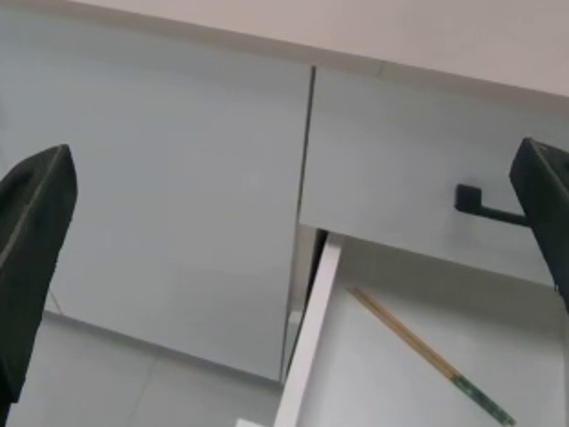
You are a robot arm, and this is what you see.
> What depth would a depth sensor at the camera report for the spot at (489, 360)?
73.3 cm.
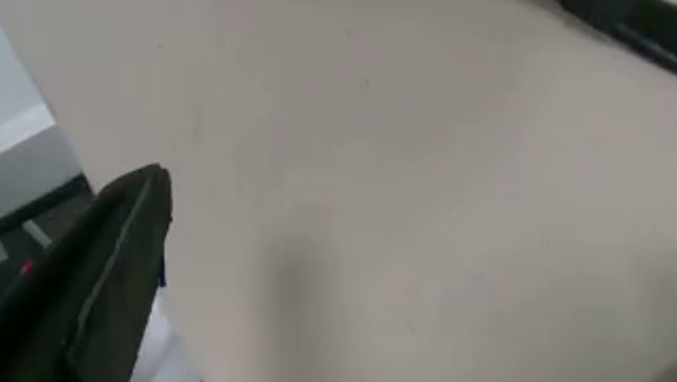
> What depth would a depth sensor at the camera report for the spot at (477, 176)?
20.7 cm.
